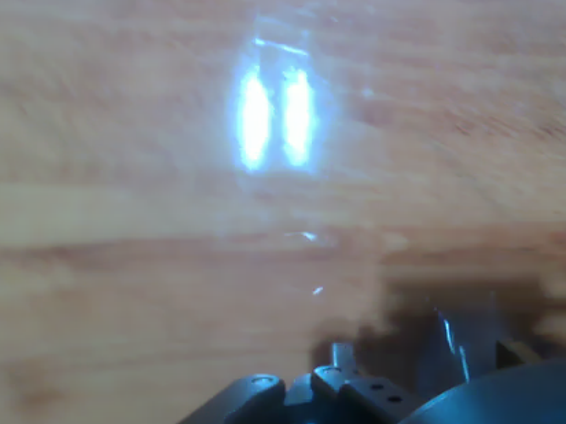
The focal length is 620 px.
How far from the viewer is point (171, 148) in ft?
1.32

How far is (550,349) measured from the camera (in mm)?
389

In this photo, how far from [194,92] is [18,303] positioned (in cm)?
17.6

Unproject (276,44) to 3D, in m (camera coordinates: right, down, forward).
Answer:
(-0.004, -0.106, 0.395)

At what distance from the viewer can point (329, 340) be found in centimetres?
39.9

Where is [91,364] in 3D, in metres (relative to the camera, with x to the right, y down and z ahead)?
(-0.123, 0.098, 0.410)

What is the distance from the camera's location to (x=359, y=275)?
396mm

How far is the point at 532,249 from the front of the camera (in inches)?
15.25

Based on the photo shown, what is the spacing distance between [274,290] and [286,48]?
15.4cm

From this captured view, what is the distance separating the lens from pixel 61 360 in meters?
0.41

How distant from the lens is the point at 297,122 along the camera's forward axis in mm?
395

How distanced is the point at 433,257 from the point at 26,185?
0.865ft

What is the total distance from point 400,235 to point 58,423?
252mm

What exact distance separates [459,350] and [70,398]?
0.827 feet

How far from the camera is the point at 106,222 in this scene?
1.331ft

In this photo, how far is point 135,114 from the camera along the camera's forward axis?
0.40 meters

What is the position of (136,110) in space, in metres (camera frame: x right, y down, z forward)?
(-0.093, -0.065, 0.402)

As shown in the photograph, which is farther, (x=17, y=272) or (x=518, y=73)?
(x=17, y=272)

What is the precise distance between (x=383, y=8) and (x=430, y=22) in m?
0.03
